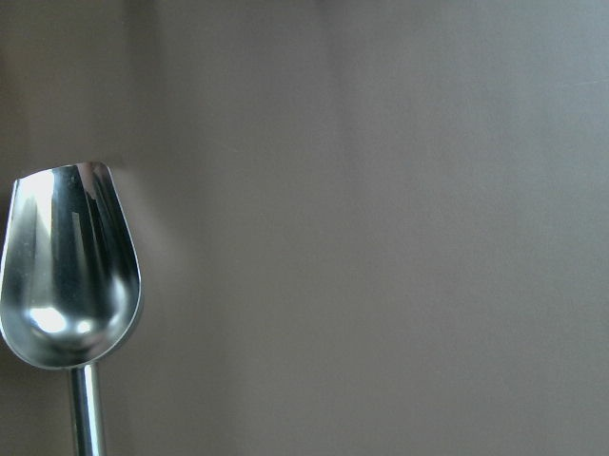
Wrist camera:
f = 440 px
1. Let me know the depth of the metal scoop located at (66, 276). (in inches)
12.3
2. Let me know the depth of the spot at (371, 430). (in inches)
13.1
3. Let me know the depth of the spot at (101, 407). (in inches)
11.6
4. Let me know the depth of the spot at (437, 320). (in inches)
13.2
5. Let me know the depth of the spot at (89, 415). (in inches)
11.2
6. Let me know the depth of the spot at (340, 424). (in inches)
13.0
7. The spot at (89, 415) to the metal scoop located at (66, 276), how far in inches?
3.8
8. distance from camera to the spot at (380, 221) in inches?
13.2
